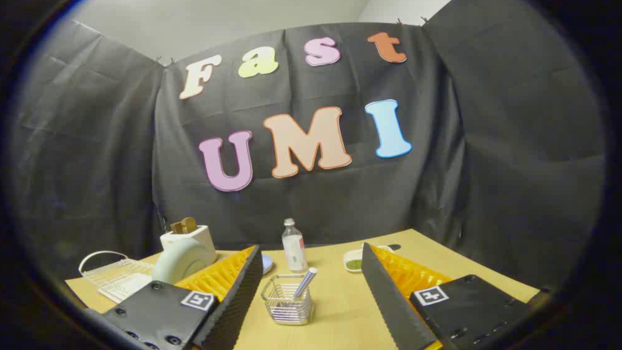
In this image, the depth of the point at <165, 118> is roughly 102.3 cm.
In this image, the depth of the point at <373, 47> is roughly 93.8 cm.
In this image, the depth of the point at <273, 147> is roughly 99.0 cm.
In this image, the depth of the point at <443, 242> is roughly 77.1 cm.
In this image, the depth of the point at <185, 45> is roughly 110.5 cm.
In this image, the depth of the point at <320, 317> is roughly 32.0 cm.
